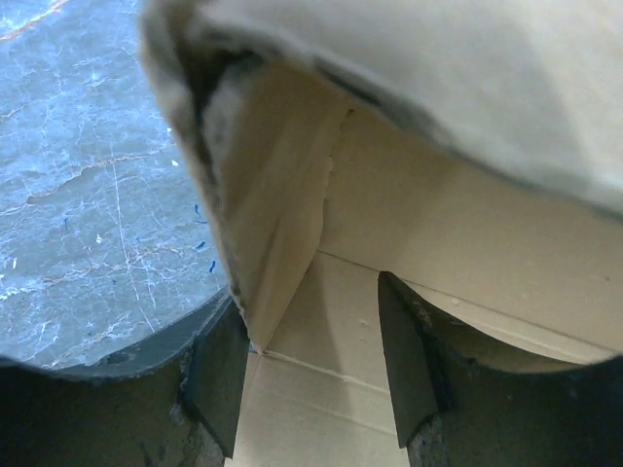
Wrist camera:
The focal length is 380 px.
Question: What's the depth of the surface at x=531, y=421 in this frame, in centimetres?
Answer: 4.9 cm.

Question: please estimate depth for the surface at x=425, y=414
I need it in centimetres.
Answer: 8.6 cm.

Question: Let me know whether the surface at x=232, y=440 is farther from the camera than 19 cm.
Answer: No.

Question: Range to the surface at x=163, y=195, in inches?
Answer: 8.3 in.

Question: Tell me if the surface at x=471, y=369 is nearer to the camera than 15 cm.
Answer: Yes.

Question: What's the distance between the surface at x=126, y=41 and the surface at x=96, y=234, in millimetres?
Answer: 139 mm.

